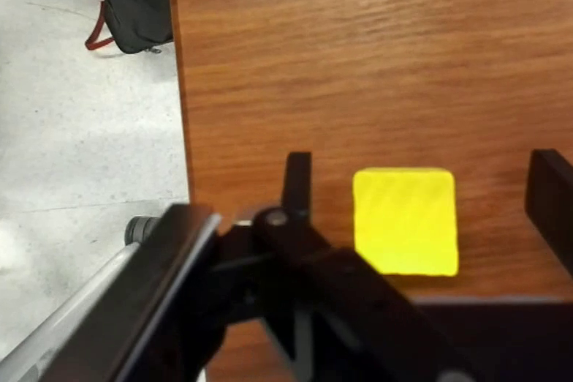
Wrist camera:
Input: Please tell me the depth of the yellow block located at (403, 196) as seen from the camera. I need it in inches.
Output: 6.6 inches
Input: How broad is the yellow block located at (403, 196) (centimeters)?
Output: 3.1 centimeters
